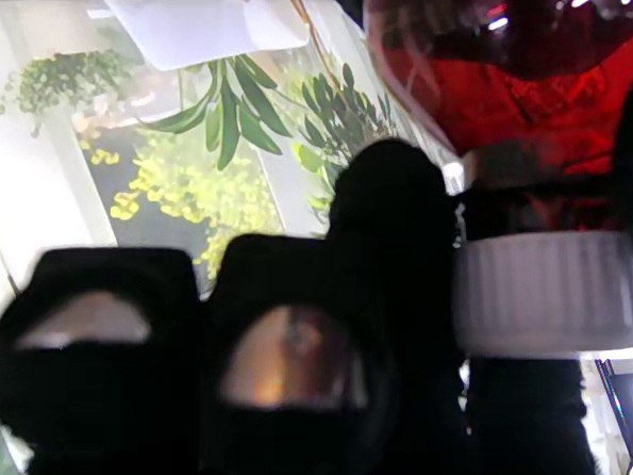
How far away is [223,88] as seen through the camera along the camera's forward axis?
641mm

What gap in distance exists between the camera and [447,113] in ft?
0.292

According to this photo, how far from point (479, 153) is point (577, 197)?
0.016 m

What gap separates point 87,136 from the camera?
50.7 cm

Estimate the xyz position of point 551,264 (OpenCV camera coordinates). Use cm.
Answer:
(3.2, 0.4, 7.7)

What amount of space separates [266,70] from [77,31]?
0.245m

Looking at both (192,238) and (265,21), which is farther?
(265,21)

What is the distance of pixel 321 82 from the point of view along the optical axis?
0.799 metres

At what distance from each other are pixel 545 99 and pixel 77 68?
0.502m

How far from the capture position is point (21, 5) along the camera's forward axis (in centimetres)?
47.3

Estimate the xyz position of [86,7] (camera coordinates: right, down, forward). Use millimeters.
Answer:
(-203, -204, 516)

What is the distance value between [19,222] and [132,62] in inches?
7.31

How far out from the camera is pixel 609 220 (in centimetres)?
7.9

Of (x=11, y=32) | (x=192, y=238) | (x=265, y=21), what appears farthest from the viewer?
(x=265, y=21)

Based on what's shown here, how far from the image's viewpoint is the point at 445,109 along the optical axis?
0.089 meters

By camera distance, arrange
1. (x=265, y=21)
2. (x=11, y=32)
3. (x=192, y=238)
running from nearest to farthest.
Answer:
(x=11, y=32), (x=192, y=238), (x=265, y=21)

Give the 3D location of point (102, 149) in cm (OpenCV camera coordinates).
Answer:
(-18.5, -7.7, 51.6)

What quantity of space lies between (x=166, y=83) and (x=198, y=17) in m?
0.099

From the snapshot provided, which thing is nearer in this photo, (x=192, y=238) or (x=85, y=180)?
(x=85, y=180)

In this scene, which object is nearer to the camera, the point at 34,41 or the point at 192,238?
the point at 34,41

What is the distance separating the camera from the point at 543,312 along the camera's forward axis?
3.00 inches

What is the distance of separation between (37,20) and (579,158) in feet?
1.670

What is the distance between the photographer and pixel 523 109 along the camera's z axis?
0.083m
